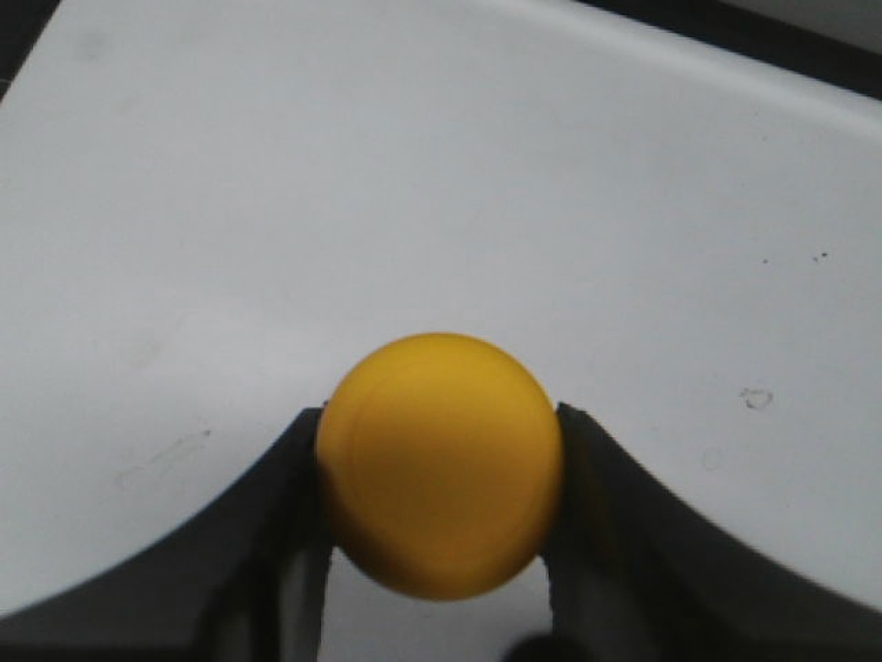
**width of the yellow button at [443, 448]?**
37 mm

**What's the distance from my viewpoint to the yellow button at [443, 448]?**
102 mm

